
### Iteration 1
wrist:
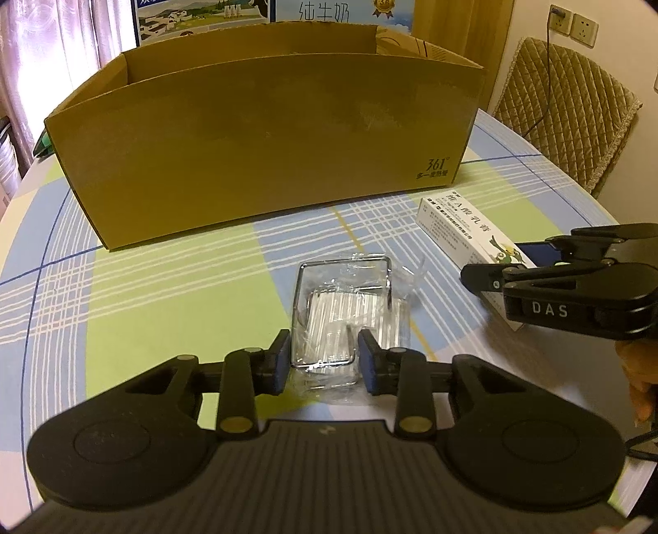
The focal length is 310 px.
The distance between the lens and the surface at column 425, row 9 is 54 centimetres.
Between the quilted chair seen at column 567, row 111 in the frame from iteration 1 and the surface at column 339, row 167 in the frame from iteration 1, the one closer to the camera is the surface at column 339, row 167 in the frame from iteration 1.

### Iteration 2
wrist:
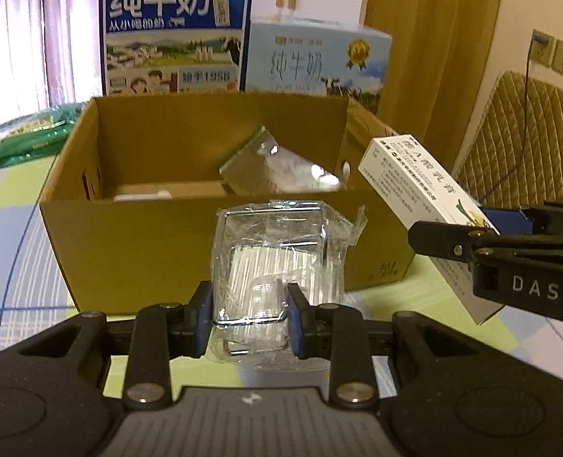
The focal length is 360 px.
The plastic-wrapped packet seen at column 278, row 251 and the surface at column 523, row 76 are 96 centimetres apart.
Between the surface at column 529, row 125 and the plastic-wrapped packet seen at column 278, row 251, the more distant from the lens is the surface at column 529, row 125.

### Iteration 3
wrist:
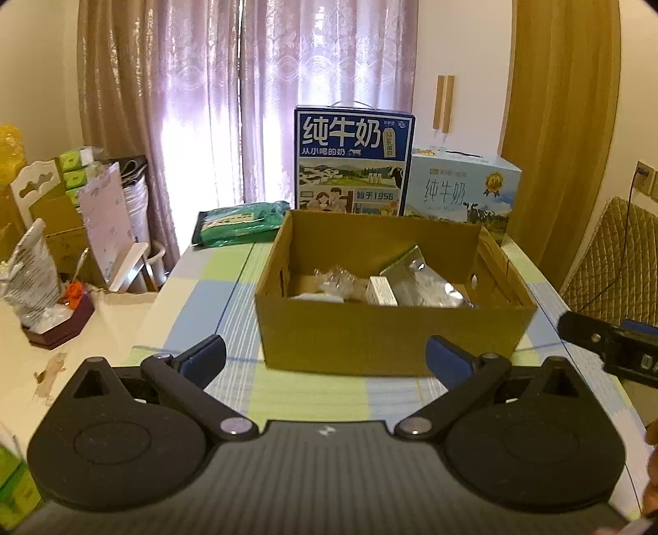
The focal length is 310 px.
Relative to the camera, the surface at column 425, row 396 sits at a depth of 35 centimetres.
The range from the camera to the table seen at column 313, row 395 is 35 centimetres.
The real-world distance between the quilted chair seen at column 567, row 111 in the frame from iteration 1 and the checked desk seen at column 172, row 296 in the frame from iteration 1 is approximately 95 centimetres.
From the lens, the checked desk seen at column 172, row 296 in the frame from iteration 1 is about 19 centimetres away.
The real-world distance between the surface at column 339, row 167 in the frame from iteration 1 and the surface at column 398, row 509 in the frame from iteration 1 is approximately 22 centimetres.
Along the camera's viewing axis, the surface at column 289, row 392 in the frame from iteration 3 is 36 centimetres out.
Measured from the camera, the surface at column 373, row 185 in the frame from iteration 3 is 59 centimetres away.
